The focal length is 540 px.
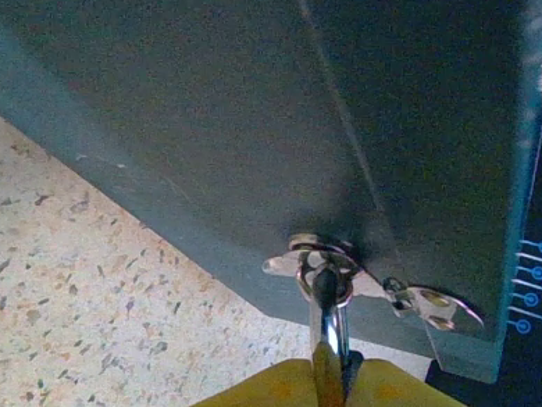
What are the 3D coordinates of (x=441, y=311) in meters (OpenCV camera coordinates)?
(0.035, 0.023, 0.110)

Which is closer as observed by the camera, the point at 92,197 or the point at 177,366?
the point at 92,197

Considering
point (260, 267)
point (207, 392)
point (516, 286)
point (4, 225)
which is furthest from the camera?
point (516, 286)

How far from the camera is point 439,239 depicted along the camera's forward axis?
0.078 metres

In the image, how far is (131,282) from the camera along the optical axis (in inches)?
5.50

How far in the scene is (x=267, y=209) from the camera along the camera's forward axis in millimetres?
91

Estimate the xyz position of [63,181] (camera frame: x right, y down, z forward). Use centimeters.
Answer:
(-4.2, -0.5, 11.4)

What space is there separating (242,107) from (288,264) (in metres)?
0.049

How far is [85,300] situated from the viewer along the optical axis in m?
0.128

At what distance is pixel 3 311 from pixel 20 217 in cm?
1.9

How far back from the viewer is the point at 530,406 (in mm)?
646

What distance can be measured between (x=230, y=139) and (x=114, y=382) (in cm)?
9.6

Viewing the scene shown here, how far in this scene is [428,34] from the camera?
4.5 centimetres

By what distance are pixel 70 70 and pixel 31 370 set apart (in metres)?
0.075

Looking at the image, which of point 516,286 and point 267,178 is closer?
point 267,178

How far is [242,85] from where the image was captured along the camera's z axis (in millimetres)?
62

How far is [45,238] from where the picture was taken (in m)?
0.114

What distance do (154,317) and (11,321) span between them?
0.045 meters

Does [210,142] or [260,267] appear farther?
[260,267]

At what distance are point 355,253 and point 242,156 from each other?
0.097ft

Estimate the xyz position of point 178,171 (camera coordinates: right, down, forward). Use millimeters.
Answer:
(-15, -5, 91)

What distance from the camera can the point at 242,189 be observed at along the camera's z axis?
0.289ft

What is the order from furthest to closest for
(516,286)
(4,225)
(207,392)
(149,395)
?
(516,286), (207,392), (149,395), (4,225)
